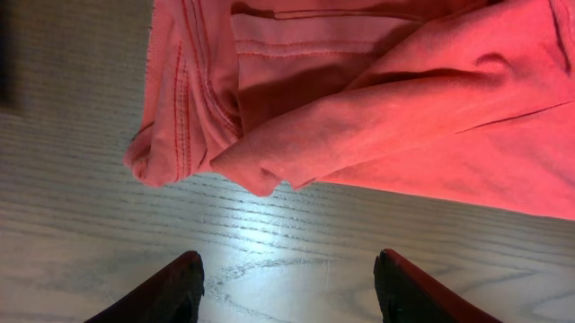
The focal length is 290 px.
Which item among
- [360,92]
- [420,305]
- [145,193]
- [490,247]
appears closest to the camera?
[420,305]

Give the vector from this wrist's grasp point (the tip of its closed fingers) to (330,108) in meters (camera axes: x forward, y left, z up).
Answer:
(0.046, -0.020, 0.060)

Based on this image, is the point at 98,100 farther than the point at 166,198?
No

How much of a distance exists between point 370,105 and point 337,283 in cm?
16.1

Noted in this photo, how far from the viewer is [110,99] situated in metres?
0.163

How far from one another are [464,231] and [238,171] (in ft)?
0.659

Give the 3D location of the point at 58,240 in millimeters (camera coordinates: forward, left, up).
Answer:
(192, 154, -53)

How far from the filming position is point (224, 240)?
20.9 centimetres

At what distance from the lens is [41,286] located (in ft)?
0.668

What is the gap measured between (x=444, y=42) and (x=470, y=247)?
0.608 ft

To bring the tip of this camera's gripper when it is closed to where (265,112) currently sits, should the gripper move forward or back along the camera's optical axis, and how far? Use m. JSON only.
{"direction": "forward", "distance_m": 0.061}

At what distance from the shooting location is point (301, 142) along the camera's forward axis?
0.460ft

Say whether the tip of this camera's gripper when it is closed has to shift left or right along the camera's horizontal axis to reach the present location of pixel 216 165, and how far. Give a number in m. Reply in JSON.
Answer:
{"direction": "left", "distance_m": 0.033}

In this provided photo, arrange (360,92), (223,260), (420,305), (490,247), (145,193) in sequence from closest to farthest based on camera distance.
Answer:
(420,305) < (360,92) < (145,193) < (223,260) < (490,247)

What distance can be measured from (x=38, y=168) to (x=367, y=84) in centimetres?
19.6

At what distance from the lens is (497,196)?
0.723 ft

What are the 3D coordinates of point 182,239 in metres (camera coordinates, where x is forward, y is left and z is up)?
(0.204, 0.075, -0.054)

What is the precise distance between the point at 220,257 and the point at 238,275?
22 millimetres

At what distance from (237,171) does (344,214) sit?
0.345ft

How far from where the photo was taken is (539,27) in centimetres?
14.8

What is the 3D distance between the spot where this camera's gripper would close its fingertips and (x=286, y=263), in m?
0.137

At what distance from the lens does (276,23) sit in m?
0.146

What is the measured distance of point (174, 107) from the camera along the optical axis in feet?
0.507

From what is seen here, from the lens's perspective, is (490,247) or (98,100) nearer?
(98,100)

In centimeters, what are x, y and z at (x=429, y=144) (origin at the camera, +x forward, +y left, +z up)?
(19.8, -9.5, 1.2)

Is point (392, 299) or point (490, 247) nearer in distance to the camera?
point (392, 299)

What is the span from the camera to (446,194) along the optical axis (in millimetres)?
215
